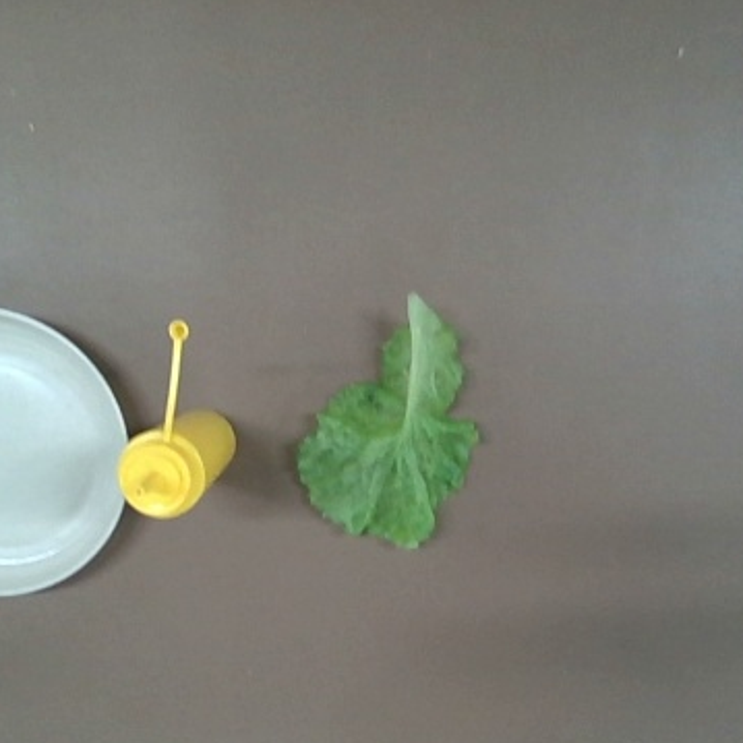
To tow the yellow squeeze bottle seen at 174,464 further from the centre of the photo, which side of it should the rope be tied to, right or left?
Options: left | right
left
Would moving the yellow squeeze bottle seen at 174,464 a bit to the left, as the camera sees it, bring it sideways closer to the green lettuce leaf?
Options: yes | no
no
